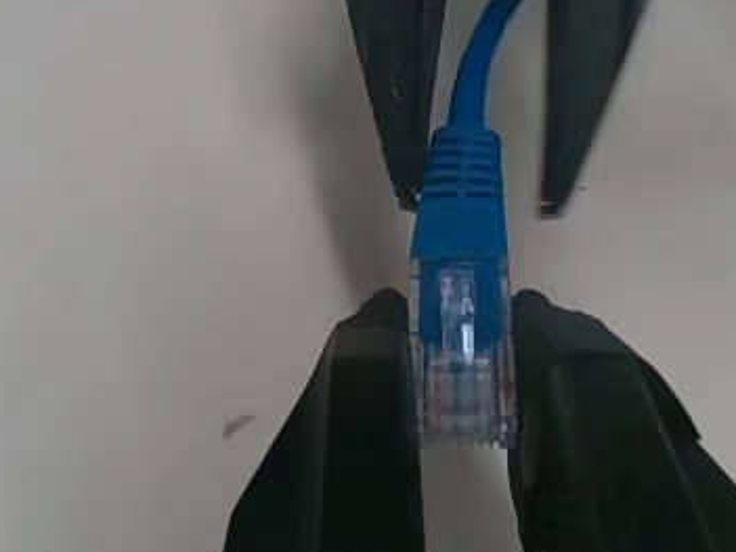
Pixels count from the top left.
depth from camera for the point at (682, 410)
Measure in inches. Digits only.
2.8

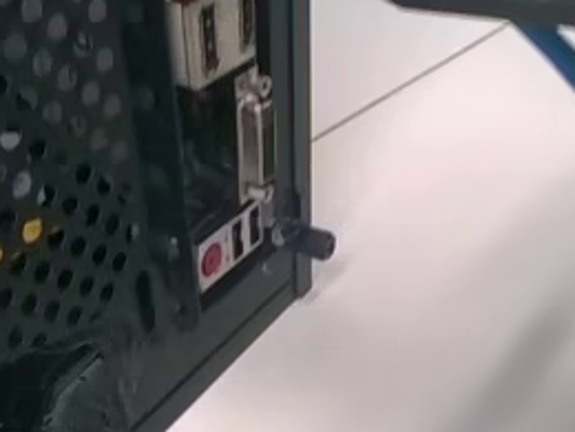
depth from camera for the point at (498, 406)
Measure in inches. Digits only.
9.7

